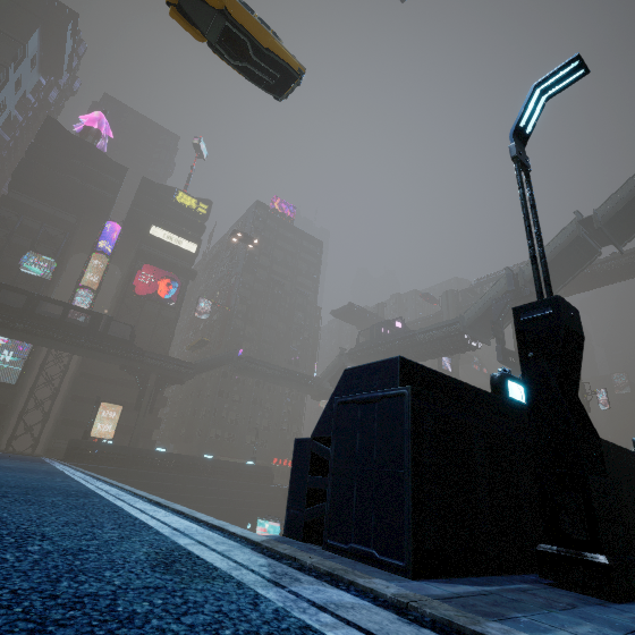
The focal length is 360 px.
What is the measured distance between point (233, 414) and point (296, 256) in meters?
34.5

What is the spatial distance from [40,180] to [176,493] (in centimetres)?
4556

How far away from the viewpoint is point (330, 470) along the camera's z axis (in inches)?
167

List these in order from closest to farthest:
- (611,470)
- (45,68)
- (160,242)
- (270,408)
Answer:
(611,470) → (160,242) → (270,408) → (45,68)

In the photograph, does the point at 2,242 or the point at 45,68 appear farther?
the point at 45,68

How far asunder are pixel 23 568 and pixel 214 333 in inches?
2461

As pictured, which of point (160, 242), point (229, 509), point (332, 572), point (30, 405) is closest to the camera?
point (332, 572)

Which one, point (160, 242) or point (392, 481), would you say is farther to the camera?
point (160, 242)

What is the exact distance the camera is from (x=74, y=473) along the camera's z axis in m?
12.7

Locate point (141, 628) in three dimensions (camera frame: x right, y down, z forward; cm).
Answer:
(-74, 131, 151)

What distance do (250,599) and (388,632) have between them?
767mm

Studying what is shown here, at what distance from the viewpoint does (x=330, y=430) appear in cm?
448

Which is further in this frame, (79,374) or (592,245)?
(79,374)

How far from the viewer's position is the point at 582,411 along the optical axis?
14.5 ft

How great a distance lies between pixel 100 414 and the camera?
46.0 metres

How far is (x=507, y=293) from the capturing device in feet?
121

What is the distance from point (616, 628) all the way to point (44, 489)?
7.93 metres

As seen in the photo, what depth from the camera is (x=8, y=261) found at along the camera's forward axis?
45304 mm

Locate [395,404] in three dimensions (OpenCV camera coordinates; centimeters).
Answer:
(80, 90, 380)

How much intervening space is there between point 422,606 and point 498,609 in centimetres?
66

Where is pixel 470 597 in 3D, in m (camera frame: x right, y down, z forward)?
(1.13, 2.09, 2.76)

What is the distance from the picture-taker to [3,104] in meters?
58.6

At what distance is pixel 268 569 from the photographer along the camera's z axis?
2.77 metres
